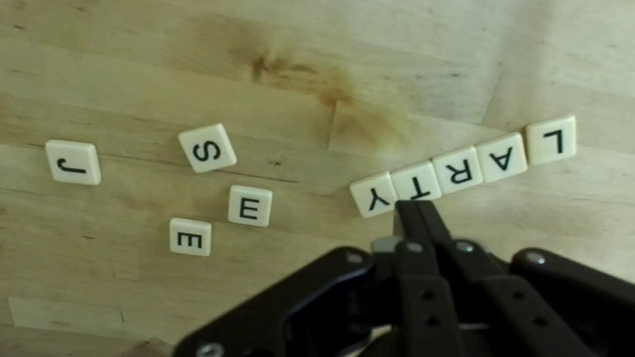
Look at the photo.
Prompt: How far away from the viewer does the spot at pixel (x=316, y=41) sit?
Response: 16.1 cm

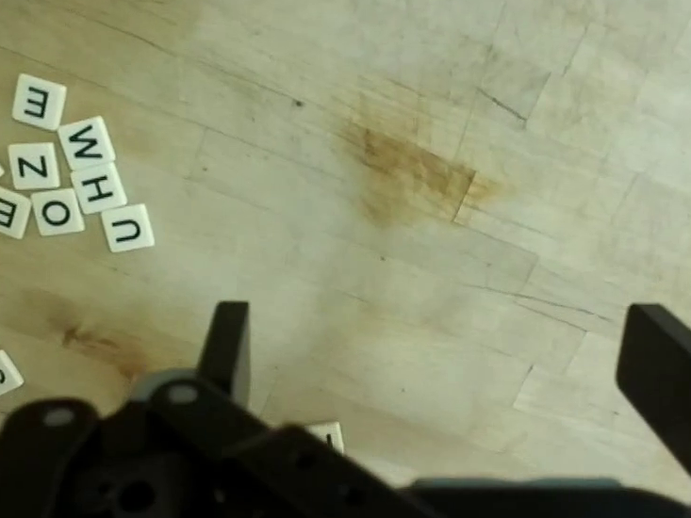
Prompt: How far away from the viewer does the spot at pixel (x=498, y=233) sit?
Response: 29.5 cm

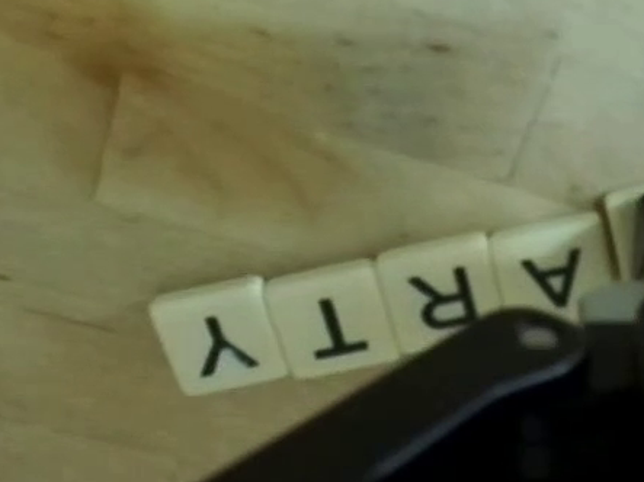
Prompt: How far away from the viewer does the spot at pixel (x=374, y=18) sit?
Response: 15.6 cm

